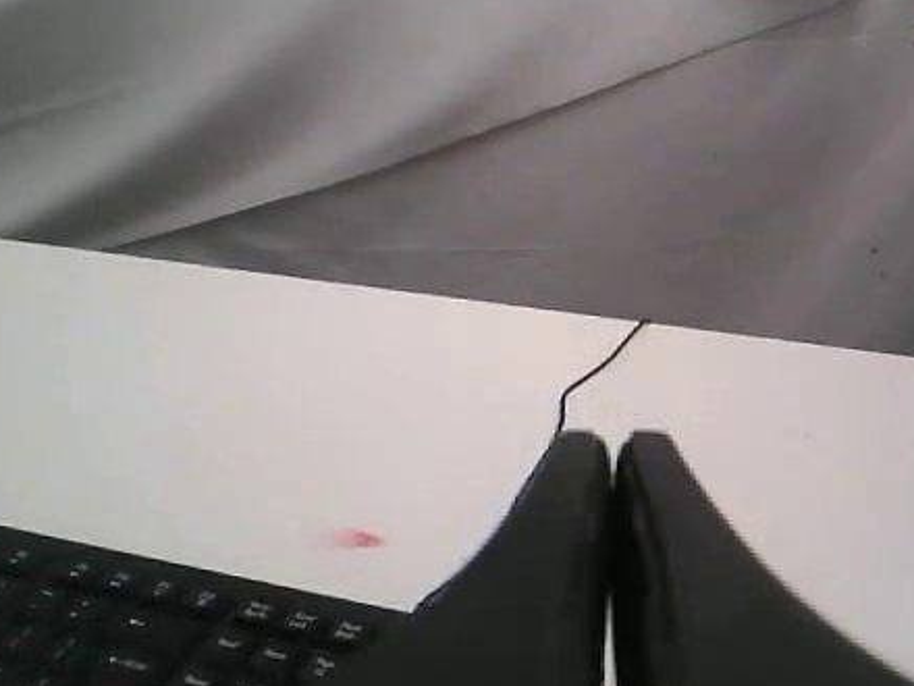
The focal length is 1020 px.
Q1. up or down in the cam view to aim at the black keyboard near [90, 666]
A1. Down.

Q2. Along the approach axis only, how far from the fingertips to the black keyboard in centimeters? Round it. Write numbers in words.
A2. Nineteen centimetres.

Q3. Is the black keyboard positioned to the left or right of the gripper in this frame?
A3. Left.

